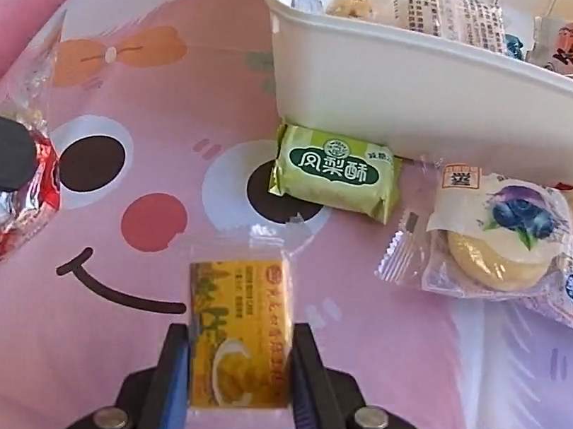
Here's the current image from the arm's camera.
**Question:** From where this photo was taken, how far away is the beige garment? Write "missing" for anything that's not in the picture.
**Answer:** missing

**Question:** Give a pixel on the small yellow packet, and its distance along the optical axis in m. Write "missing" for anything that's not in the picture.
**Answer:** (237,345), 0.110 m

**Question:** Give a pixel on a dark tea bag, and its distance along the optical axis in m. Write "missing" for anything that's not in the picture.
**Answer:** missing

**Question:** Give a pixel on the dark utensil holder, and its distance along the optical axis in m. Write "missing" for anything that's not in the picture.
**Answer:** missing

